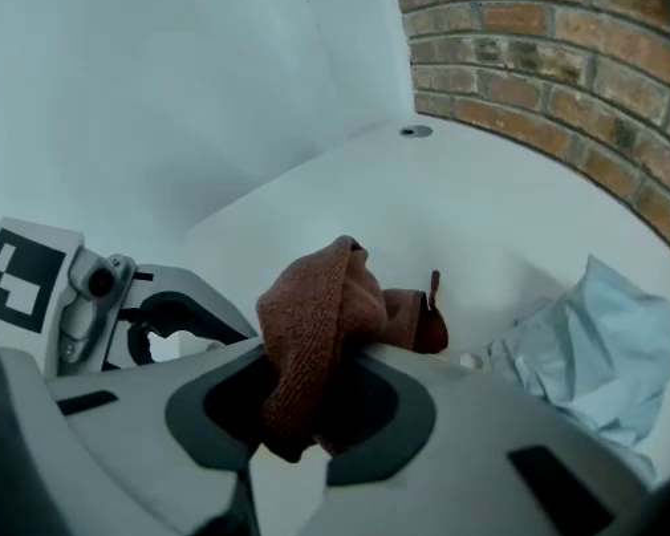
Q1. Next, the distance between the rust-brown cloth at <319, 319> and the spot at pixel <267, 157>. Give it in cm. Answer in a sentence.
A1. distance from the rust-brown cloth at <319, 319> to the spot at pixel <267, 157> is roughly 39.0 centimeters

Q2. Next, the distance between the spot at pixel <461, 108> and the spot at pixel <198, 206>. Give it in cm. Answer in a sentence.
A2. distance from the spot at pixel <461, 108> to the spot at pixel <198, 206> is roughly 59.6 centimeters

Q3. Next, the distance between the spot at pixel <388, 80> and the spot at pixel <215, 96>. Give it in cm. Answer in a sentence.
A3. distance from the spot at pixel <388, 80> to the spot at pixel <215, 96> is roughly 36.4 centimeters

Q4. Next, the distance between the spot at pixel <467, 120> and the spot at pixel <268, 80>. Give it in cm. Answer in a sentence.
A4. distance from the spot at pixel <467, 120> to the spot at pixel <268, 80> is roughly 39.7 centimeters

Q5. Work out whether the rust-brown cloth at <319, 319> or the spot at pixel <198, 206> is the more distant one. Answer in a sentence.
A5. Of the rust-brown cloth at <319, 319> and the spot at pixel <198, 206>, the camera is farther from the spot at pixel <198, 206>.

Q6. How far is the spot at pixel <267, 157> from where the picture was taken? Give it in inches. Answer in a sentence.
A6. The spot at pixel <267, 157> lies at roughly 14.1 inches from the camera.

